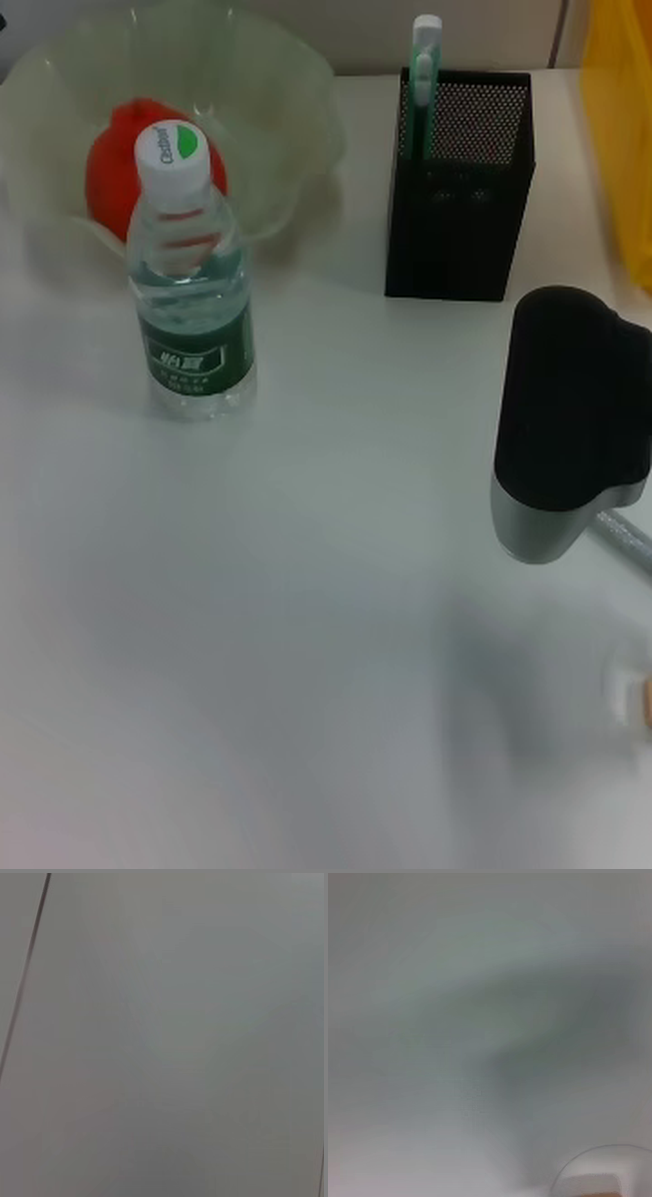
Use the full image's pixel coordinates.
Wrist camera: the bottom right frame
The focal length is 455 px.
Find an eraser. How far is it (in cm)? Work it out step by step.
Location: (589, 1183)
Edges: (554, 1185), (620, 1185)
Size in pixels = 620 - 554 = 66 px
Real size ≈ 2.6 cm
Depth = focal length · real size / size in pixels = 455 · 2.6 / 66 = 17.9 cm
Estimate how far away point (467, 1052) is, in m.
0.191
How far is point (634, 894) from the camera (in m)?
0.182
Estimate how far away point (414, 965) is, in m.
0.192
